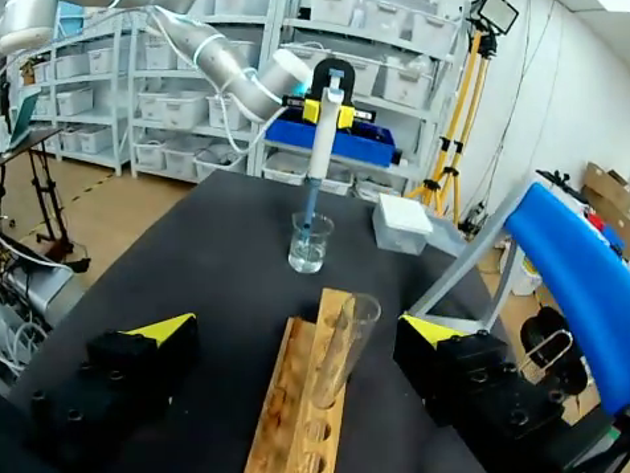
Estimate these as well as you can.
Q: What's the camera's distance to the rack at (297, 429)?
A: The range from the camera to the rack at (297, 429) is 179 mm.
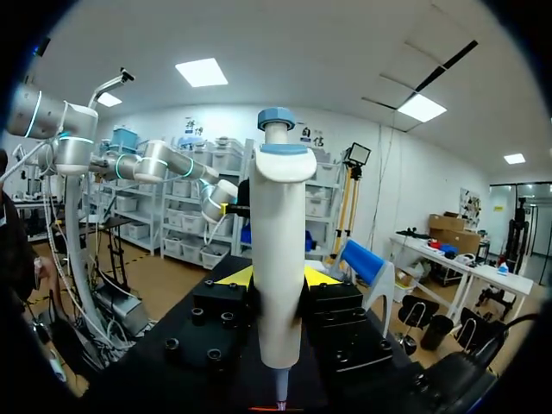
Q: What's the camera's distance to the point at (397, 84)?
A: The range from the camera to the point at (397, 84) is 1484 mm.
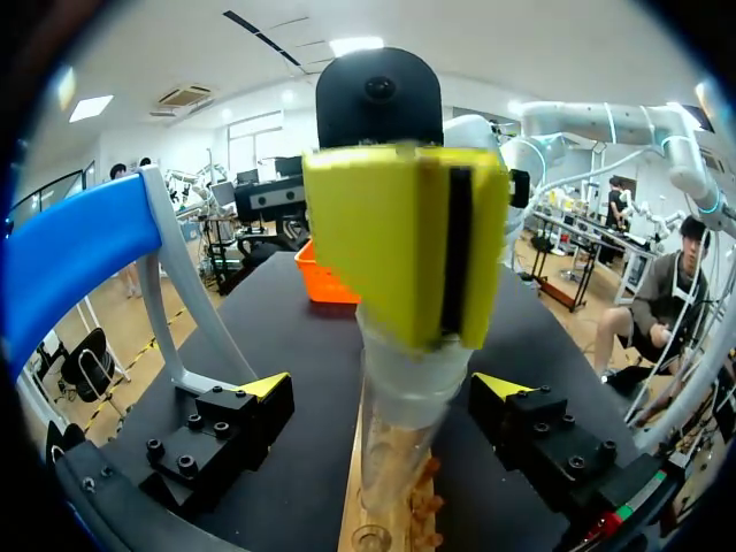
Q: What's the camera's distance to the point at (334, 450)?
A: The range from the camera to the point at (334, 450) is 208 mm.
